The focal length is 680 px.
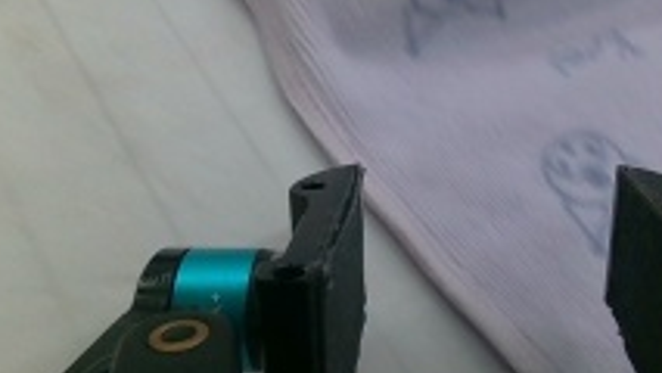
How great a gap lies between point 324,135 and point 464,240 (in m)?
0.032

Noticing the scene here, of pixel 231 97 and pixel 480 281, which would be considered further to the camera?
pixel 231 97

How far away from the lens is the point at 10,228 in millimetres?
116

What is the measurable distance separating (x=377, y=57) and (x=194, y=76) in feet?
0.124

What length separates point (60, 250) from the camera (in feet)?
0.378

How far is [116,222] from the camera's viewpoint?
0.119m

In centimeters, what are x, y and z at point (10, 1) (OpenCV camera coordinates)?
(-6.4, -3.7, 14.6)

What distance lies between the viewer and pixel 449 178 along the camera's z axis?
0.114 metres

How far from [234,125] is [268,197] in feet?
0.059

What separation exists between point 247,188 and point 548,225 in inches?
2.15

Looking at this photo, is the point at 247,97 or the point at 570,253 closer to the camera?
the point at 570,253

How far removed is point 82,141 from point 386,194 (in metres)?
0.057

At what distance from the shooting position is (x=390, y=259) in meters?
0.118

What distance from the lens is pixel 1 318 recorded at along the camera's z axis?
0.354 ft

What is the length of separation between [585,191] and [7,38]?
0.374ft

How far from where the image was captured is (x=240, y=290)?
0.255ft

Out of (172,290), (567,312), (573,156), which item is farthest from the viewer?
(573,156)

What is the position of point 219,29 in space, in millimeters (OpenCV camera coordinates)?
(-23, -34, 149)

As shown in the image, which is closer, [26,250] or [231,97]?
[26,250]

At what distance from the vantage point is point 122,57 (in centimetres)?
14.1

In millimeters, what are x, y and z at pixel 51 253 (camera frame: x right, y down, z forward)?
(-44, 11, 115)

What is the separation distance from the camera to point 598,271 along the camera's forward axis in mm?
108

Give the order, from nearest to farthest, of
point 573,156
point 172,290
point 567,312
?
point 172,290
point 567,312
point 573,156
